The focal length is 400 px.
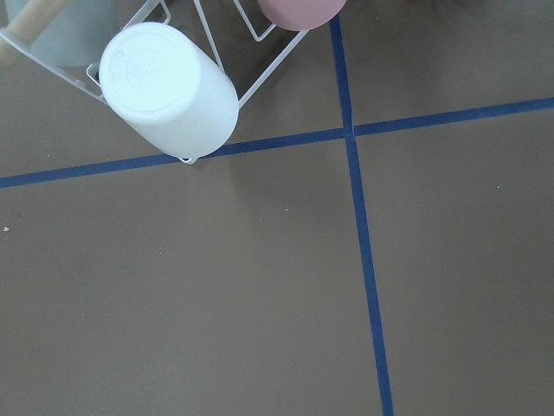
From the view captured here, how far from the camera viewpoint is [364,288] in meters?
0.373

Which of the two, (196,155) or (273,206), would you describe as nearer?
(196,155)

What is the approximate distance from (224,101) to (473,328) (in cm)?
29.8

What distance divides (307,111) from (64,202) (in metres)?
0.252

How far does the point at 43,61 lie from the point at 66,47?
0.049 metres

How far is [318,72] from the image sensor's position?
1.236ft

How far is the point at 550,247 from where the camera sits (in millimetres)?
363

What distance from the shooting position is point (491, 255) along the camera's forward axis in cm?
36.6

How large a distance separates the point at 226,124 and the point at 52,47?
0.427 feet

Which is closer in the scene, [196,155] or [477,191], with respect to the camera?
[196,155]

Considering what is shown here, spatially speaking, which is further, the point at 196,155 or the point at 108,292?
the point at 108,292

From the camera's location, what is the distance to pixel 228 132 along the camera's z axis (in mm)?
290

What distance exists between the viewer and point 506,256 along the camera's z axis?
0.365 metres

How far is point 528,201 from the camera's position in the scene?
0.364m

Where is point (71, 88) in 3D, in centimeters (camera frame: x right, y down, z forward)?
(-20.1, -11.8, 39.2)

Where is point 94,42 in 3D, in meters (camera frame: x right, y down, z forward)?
(-0.131, -0.120, 0.288)

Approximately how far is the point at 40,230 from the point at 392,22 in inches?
15.40

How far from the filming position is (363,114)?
1.225ft

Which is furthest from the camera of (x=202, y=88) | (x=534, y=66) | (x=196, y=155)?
(x=534, y=66)

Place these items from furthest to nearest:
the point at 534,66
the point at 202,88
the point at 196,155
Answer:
the point at 534,66
the point at 196,155
the point at 202,88

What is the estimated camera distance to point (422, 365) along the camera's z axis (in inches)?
14.57

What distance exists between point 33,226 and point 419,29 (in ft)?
1.360

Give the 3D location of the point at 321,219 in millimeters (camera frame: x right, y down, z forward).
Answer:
(42, 9, 376)
